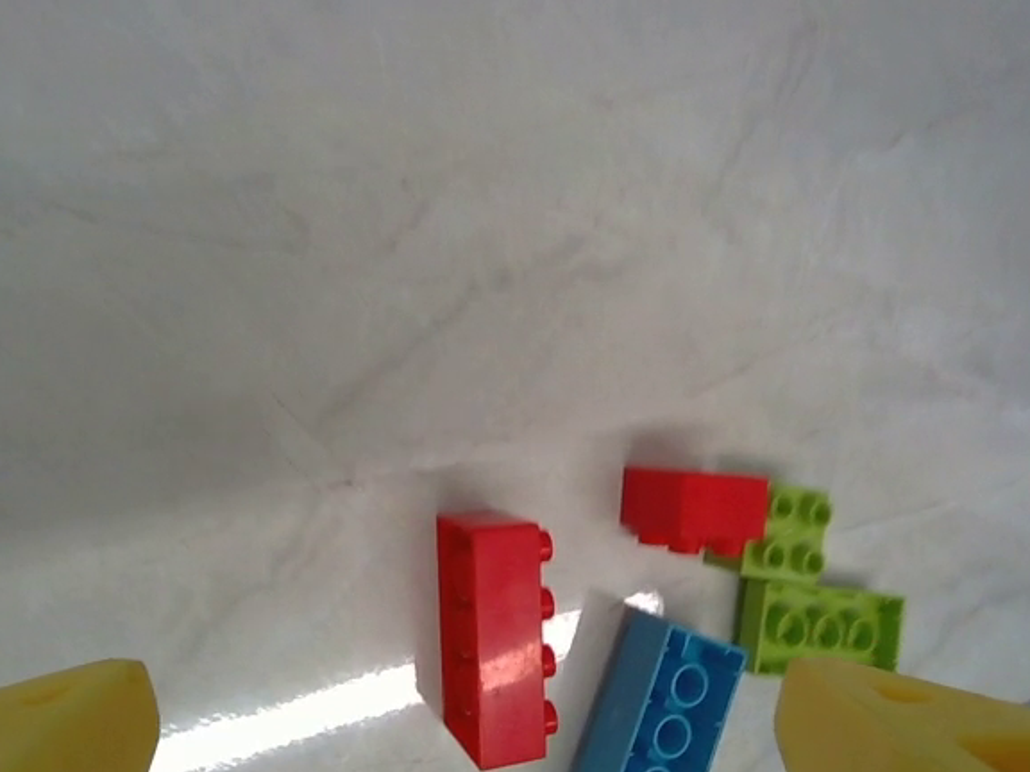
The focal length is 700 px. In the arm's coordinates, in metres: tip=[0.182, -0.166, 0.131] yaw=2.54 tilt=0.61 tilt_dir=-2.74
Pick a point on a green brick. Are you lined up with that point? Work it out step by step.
Green brick: at (785, 620)
Spot straight below the gripper: (323, 576)
Error right in the picture: about 0.155 m
Error up in the picture: about -0.023 m
Picture right, in the arm's axes = (cos(yaw), sin(yaw)) = (cos(2.54), sin(2.54)) = (-0.824, 0.566)
Picture up, in the arm's axes = (-sin(yaw), cos(yaw)) = (-0.566, -0.824)
Move = error right * picture right + error up * picture up = 0.155 * (-0.824, 0.566) + (-0.023) * (-0.566, -0.824) = (-0.115, 0.107) m
Target = tip + move = (0.182, -0.166) + (-0.115, 0.107) = (0.067, -0.059) m
Distance to move = sqrt((-0.115)^2 + 0.107^2) = 0.157 m
Lined up (within 0.02 m)? 0.157 >= 0.02, so no
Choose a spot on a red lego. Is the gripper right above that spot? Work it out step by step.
Red lego: at (496, 603)
Spot straight below the gripper: (323, 576)
Error right in the picture: about 0.038 m
Error up in the picture: about -0.004 m
Picture right, in the arm's axes = (cos(yaw), sin(yaw)) = (cos(2.54), sin(2.54)) = (-0.824, 0.566)
Picture up, in the arm's axes = (-sin(yaw), cos(yaw)) = (-0.566, -0.824)
Move = error right * picture right + error up * picture up = 0.038 * (-0.824, 0.566) + (-0.004) * (-0.566, -0.824) = (-0.029, 0.025) m
Target = tip + move = (0.182, -0.166) + (-0.029, 0.025) = (0.153, -0.141) m
Distance to move = sqrt((-0.029)^2 + 0.025^2) = 0.038 m
Lined up (within 0.02 m)? 0.038 >= 0.02, so no
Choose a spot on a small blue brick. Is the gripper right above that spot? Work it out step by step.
Small blue brick: at (671, 683)
Spot straight below the gripper: (323, 576)
Error right in the picture: about 0.099 m
Error up in the picture: about -0.034 m
Picture right, in the arm's axes = (cos(yaw), sin(yaw)) = (cos(2.54), sin(2.54)) = (-0.824, 0.566)
Picture up, in the arm's axes = (-sin(yaw), cos(yaw)) = (-0.566, -0.824)
Move = error right * picture right + error up * picture up = 0.099 * (-0.824, 0.566) + (-0.034) * (-0.566, -0.824) = (-0.062, 0.084) m
Target = tip + move = (0.182, -0.166) + (-0.062, 0.084) = (0.120, -0.082) m
Distance to move = sqrt((-0.062)^2 + 0.084^2) = 0.104 m
Lined up (within 0.02 m)? 0.104 >= 0.02, so no
